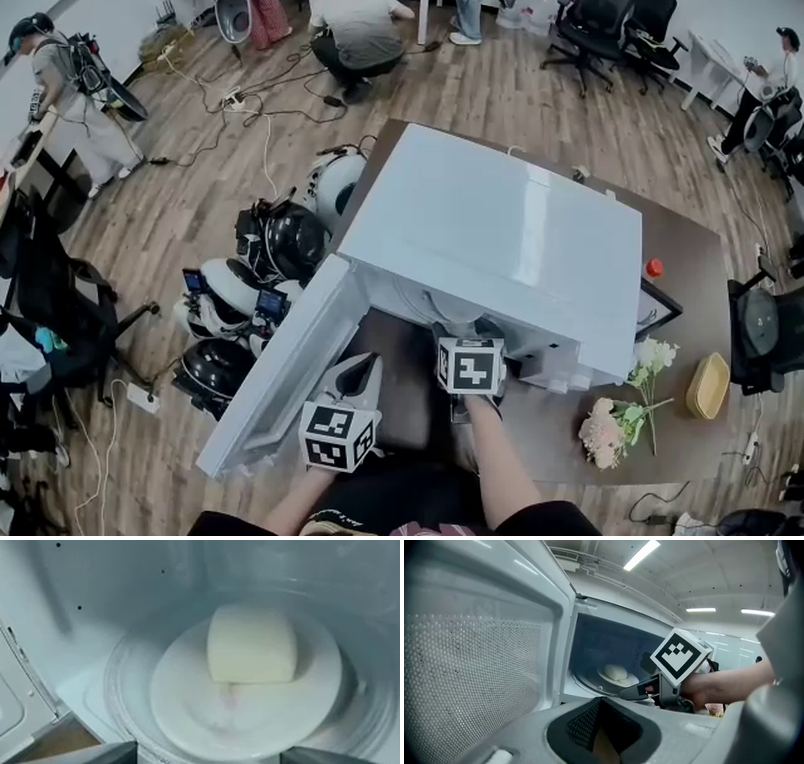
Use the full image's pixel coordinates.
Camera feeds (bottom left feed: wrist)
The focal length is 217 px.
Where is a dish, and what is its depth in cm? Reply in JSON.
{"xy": [186, 703], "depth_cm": 14.7}
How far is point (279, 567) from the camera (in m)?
0.283
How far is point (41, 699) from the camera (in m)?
0.170
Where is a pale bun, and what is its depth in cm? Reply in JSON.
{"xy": [253, 643], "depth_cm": 13.8}
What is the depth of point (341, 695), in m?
0.144
